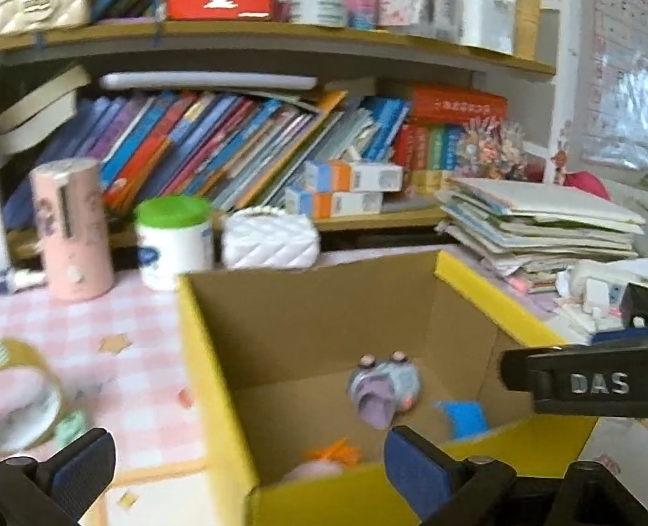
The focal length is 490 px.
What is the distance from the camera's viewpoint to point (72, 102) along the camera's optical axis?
568 mm

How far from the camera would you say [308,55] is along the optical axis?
77.0cm

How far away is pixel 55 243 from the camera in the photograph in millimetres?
507

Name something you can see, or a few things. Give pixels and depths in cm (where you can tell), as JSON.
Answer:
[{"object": "tape roll", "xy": [6, 395], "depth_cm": 36.9}, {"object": "pink plush", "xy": [315, 466]}, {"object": "desk", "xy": [132, 322], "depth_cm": 51.1}]

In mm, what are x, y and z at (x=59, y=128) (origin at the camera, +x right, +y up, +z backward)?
(-371, 204, -611)

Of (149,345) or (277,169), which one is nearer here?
(149,345)

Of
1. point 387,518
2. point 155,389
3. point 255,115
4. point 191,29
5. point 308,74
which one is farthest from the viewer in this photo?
point 308,74

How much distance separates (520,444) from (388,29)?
65.1 centimetres

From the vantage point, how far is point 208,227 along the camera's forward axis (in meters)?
0.580

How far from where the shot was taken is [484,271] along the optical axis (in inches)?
28.63

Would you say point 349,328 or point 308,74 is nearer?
point 349,328

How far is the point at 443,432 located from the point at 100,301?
0.417 meters

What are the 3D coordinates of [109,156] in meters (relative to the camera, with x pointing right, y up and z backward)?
(-0.305, 0.162, -0.651)

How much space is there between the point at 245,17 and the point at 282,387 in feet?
1.663

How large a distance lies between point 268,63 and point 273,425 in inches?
22.77

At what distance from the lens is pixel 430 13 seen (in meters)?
0.663

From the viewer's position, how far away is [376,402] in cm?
38.6

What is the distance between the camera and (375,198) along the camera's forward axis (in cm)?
78.5
